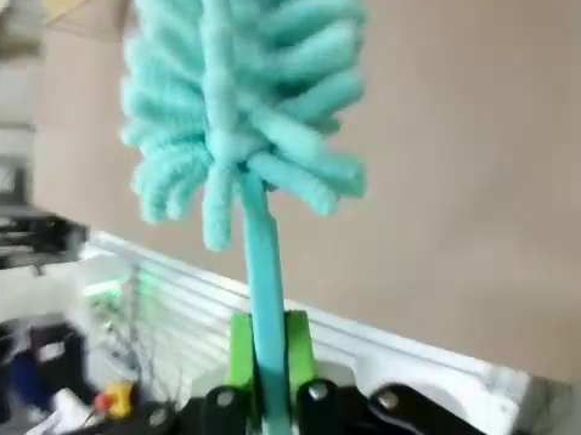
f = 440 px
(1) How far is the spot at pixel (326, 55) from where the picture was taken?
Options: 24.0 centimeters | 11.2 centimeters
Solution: 11.2 centimeters
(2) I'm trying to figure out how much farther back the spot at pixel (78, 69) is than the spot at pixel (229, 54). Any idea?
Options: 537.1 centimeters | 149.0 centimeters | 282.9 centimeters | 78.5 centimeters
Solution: 78.5 centimeters
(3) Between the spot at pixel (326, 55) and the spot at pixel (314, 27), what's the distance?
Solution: 1.0 centimeters
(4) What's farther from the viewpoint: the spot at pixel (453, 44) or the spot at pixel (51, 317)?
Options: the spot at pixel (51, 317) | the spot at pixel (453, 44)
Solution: the spot at pixel (51, 317)
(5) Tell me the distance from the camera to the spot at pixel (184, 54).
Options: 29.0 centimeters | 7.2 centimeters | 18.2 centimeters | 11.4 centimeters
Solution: 11.4 centimeters
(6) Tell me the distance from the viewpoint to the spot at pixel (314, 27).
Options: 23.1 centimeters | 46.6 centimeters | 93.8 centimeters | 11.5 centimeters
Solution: 11.5 centimeters
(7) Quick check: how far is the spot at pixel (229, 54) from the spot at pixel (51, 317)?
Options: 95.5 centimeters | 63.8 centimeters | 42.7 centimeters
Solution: 95.5 centimeters
